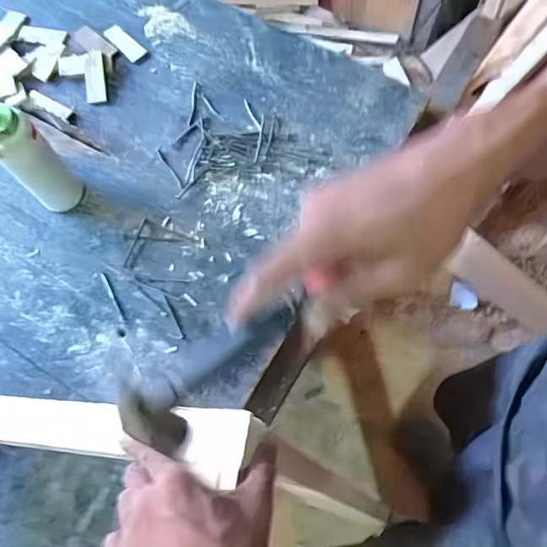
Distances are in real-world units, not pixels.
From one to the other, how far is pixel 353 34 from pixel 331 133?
0.99 meters

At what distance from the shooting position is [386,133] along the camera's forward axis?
0.66m

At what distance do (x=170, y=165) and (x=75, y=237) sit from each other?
0.15m

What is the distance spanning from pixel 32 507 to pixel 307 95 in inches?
23.72

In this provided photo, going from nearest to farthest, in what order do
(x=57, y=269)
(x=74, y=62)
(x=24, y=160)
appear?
(x=24, y=160) → (x=57, y=269) → (x=74, y=62)

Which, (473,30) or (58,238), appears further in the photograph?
(473,30)

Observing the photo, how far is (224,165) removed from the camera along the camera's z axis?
0.64 meters

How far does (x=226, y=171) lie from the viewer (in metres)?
0.64

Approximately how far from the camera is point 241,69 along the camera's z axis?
69.9 centimetres

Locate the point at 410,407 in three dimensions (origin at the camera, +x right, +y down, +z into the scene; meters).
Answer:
(0.373, 0.364, 1.332)

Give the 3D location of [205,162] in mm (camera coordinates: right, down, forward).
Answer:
(-89, -146, 644)

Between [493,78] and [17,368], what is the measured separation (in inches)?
46.16

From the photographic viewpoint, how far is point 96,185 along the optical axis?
2.118ft

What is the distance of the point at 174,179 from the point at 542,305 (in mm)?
1111

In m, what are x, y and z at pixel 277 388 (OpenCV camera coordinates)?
(0.004, 0.133, 0.567)

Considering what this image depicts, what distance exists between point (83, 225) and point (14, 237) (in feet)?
0.29

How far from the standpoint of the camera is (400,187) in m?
0.26

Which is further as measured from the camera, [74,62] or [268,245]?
[74,62]

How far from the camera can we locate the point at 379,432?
4.335ft

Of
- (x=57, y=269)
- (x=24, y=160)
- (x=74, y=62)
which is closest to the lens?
(x=24, y=160)

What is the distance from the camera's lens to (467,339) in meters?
1.34

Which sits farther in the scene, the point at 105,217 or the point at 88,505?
the point at 105,217

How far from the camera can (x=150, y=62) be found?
0.71 metres
